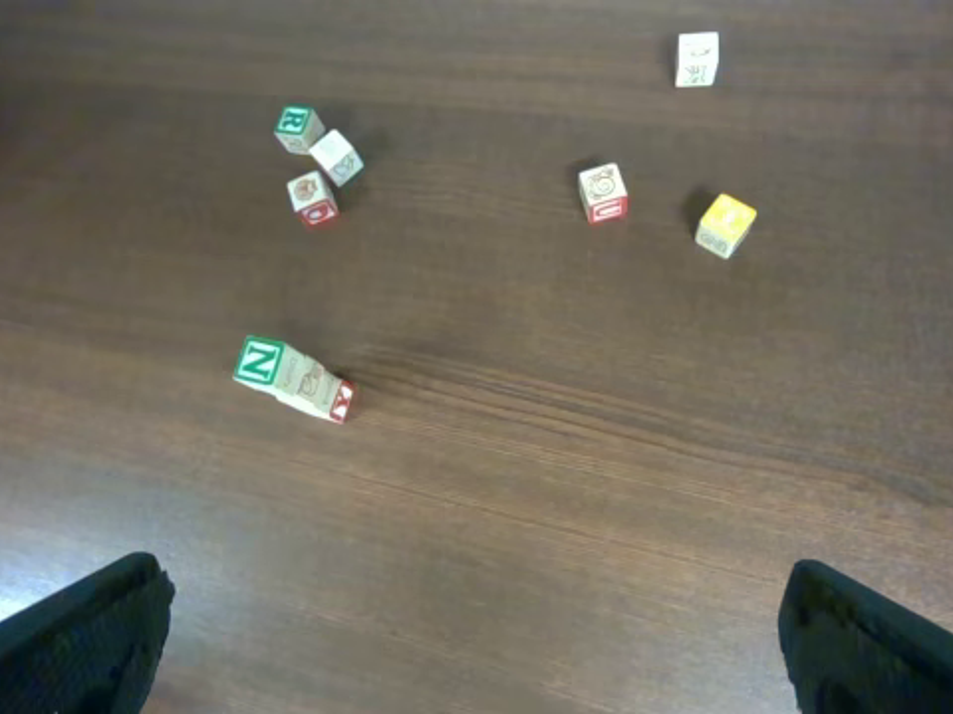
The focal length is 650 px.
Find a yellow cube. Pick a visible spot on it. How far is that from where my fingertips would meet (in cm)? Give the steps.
Where the fingertips would meet: at (469, 591), depth ≈ 9.5 cm
Yellow cube: at (729, 217), depth ≈ 47.2 cm
Forward = object depth − fingertip depth = 47.2 − 9.5 = 37.7 cm
Right of the fingertips ≈ 19.0 cm
Down from the fingertips ≈ -13.6 cm
Straight-line distance = √(forward² + right² + down²) = √(37.7² + 19.0² + (-13.6)²) = 44.4 cm
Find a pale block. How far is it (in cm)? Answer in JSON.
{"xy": [332, 151], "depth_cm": 55.4}
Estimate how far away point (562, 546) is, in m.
0.46
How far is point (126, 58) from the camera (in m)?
0.68
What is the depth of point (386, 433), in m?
0.50
